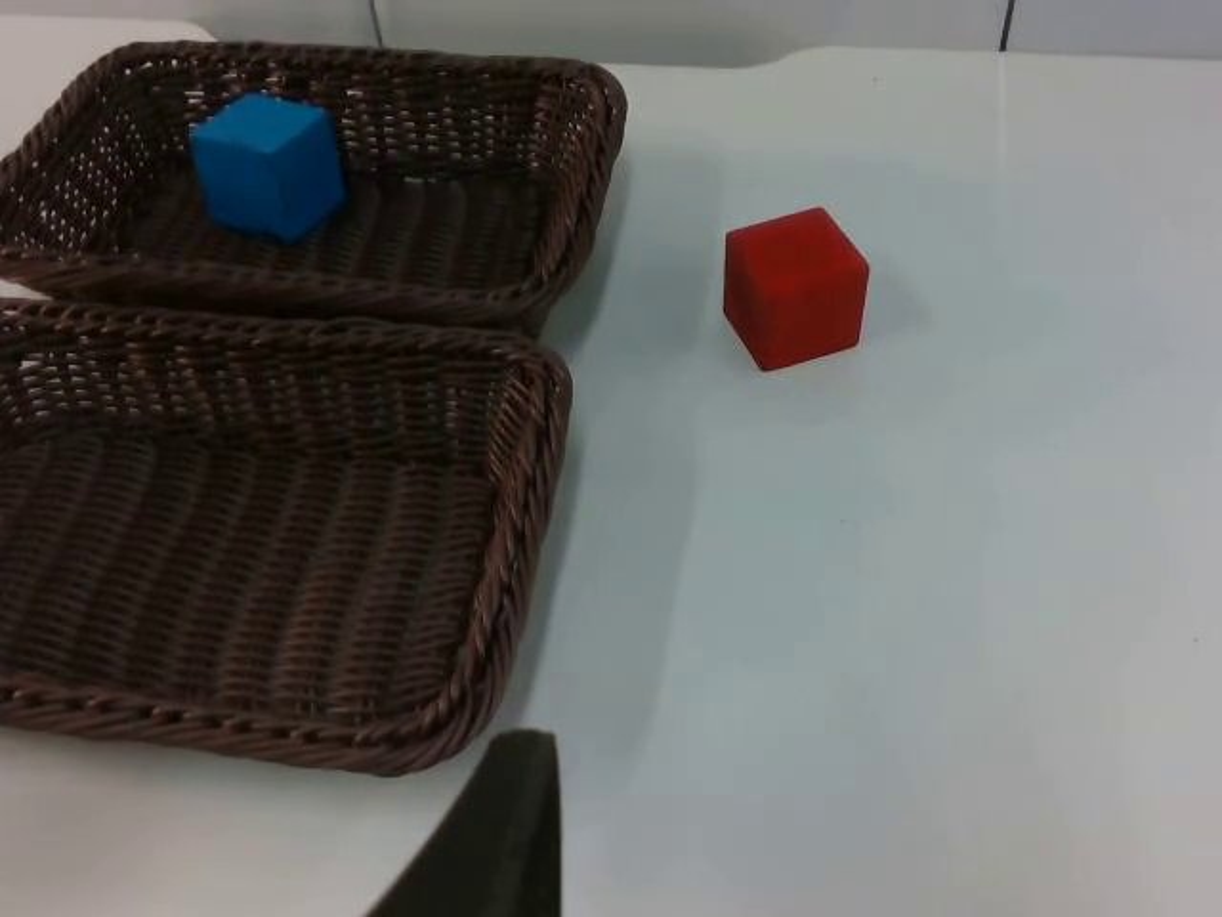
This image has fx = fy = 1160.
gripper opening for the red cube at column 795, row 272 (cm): 7.2
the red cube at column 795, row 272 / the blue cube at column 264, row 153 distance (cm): 25.7
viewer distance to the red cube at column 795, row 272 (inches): 20.2
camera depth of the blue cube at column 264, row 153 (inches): 21.9
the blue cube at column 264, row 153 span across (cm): 6.9
